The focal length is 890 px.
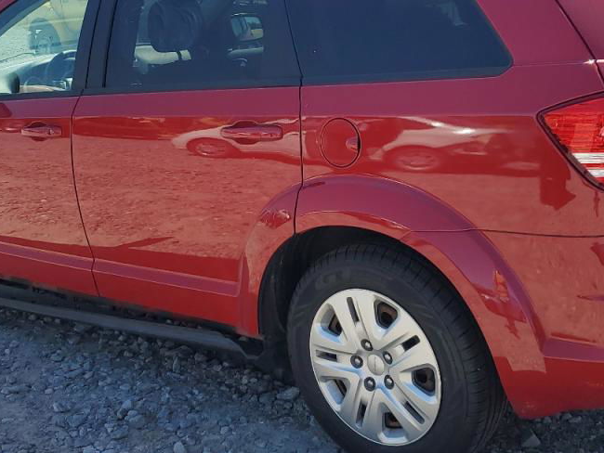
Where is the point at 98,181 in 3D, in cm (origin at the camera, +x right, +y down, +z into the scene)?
(-89, -20, 393)

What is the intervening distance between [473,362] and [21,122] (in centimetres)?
247

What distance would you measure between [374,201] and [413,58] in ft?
1.61

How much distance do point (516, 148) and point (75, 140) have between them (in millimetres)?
2100

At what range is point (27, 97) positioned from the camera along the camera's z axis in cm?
423

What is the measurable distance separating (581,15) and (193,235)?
5.78 ft

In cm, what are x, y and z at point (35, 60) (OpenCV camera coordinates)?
(-130, -81, 437)

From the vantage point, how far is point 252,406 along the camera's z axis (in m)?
3.93

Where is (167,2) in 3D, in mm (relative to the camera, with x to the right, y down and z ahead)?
(-563, -943, 3737)

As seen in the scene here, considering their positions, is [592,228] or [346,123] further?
[346,123]

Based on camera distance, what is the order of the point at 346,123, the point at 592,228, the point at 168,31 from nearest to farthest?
the point at 592,228 < the point at 346,123 < the point at 168,31

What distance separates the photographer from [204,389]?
4106 millimetres

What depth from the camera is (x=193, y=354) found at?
14.7 feet

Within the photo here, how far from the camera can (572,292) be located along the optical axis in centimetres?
267

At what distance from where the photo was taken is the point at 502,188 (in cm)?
271

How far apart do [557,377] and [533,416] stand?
0.22 m

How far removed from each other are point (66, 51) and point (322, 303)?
5.95ft

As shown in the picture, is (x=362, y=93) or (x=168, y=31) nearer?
(x=362, y=93)

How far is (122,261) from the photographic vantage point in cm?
401

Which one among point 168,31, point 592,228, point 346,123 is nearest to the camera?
point 592,228

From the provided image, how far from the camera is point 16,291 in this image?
4647 mm

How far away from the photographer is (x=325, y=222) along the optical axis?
3.11 m

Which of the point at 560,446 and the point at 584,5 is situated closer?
the point at 584,5
